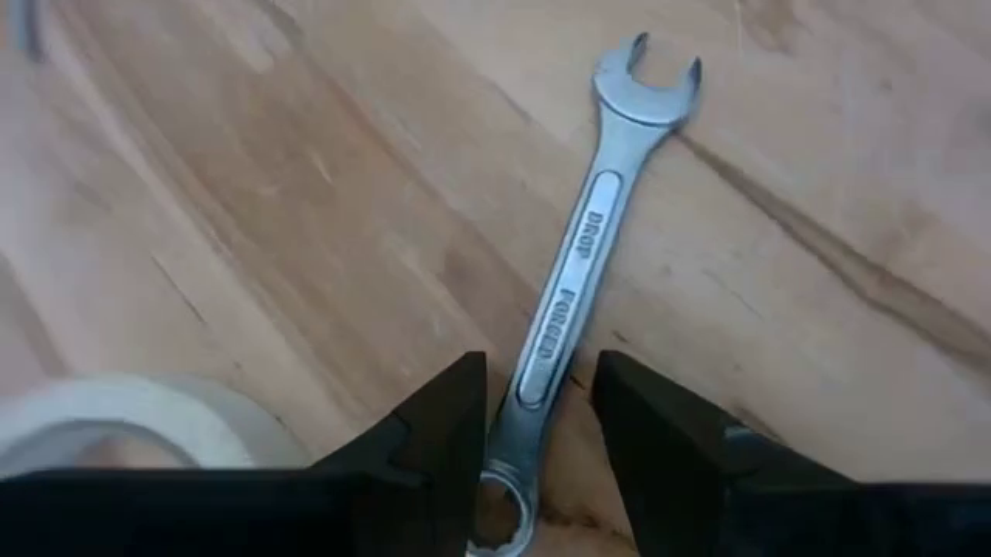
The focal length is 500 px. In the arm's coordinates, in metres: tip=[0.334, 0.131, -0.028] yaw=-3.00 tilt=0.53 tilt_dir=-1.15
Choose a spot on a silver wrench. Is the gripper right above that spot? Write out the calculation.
Silver wrench: pixel (587, 302)
Where the gripper would land: (545, 366)
Offset right in the picture ≈ 0.010 m
Offset up in the picture ≈ 0.013 m
Picture right, in the arm's axes = (cos(yaw), sin(yaw)) = (cos(-3.00), sin(-3.00)) = (-0.990, -0.141)
Picture up, in the arm's axes = (-sin(yaw), cos(yaw)) = (0.141, -0.990)
Move = offset right × picture right + offset up × picture up = 0.010 × (-0.990, -0.141) + 0.013 × (0.141, -0.990) = (-0.008, -0.014) m
Target = tip + move = (0.334, 0.131) + (-0.008, -0.014) = (0.326, 0.117) m
Distance to move = √((-0.008)² + (-0.014)²) = 0.016 m
Lined up (within 0.02 m)? 0.016 < 0.02, so yes
